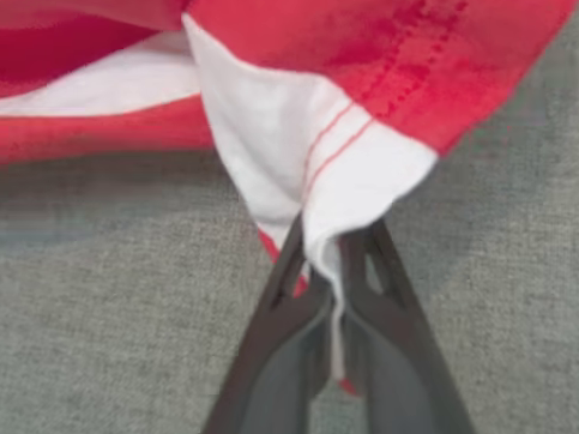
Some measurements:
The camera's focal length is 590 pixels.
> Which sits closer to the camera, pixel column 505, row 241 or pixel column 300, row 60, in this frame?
pixel column 300, row 60
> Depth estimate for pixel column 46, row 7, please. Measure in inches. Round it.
approx. 5in
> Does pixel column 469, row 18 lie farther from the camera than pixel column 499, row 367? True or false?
false
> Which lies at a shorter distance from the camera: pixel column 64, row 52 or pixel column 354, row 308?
pixel column 354, row 308
